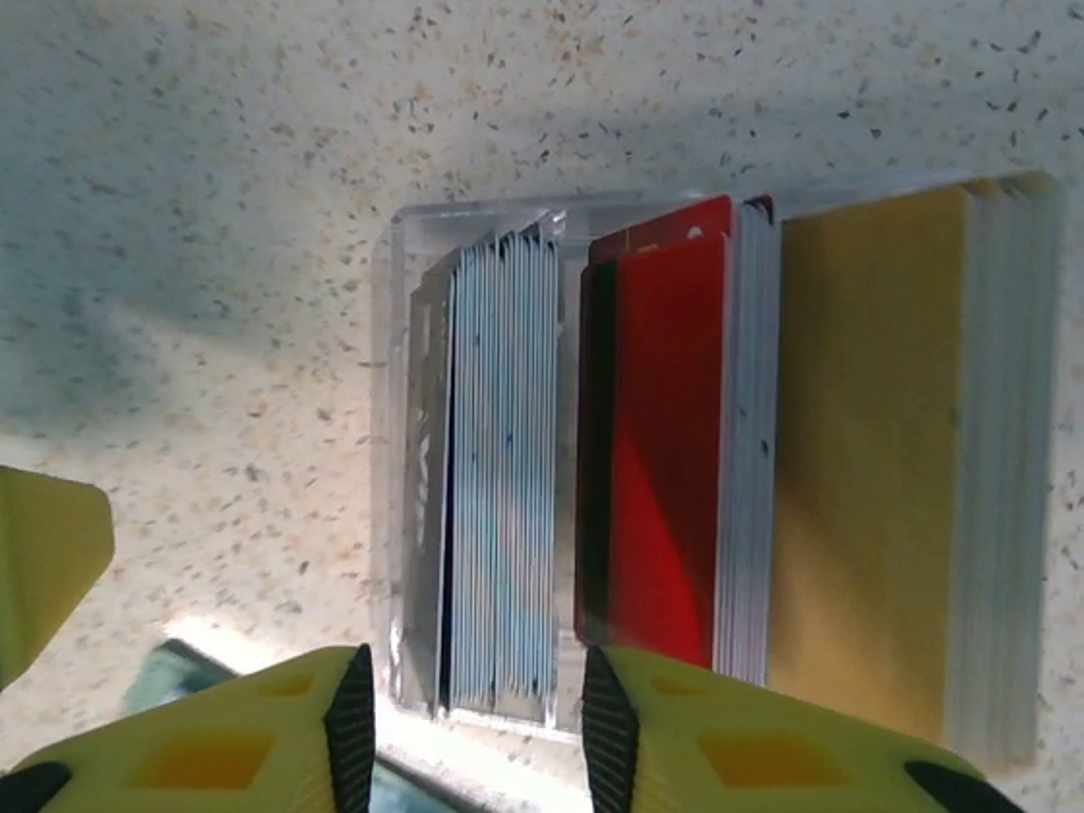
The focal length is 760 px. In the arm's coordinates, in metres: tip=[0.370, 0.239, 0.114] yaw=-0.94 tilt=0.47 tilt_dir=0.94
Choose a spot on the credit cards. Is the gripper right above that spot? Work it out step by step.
Credit cards: pixel (674, 438)
Where the gripper would land: (517, 588)
Gap right in the picture ~ 0.029 m
Gap up in the picture ~ 0.026 m
Picture right, in the arm's axes = (cos(yaw), sin(yaw)) = (cos(-0.94), sin(-0.94)) = (0.590, -0.808)
Picture up, in the arm's axes = (-sin(yaw), cos(yaw)) = (0.808, 0.590)
Move = gap right * picture right + gap up * picture up = 0.029 * (0.590, -0.808) + 0.026 * (0.808, 0.590) = (0.038, -0.008) m
Target = tip + move = (0.370, 0.239) + (0.038, -0.008) = (0.408, 0.231) m
Distance to move = sqrt(0.038**2 + (-0.008)**2) = 0.039 m
Lined up (within 0.02 m)? 0.039 >= 0.02, so no
